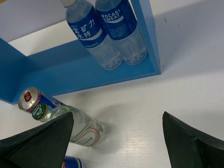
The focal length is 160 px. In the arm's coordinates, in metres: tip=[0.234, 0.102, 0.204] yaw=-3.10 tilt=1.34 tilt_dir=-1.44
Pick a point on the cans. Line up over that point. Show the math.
Cans: at (32, 99)
Going straight down, the gripper lands at: (158, 146)
Gap right in the image ≈ -0.215 m
Gap up in the image ≈ 0.081 m
Image right, in the arm's axes = (cos(yaw), sin(yaw)) = (cos(-3.10), sin(-3.10)) = (-0.999, -0.042)
Image up, in the arm's axes = (-sin(yaw), cos(yaw)) = (0.042, -0.999)
Move = gap right × image right + gap up × image up = -0.215 × (-0.999, -0.042) + 0.081 × (0.042, -0.999) = (0.218, -0.072) m
Target = tip + move = (0.234, 0.102) + (0.218, -0.072) = (0.452, 0.030) m
Length of the move = √(0.218² + (-0.072)²) = 0.230 m
Lined up to begin with (within 0.02 m)? 0.230 ≥ 0.02, so no
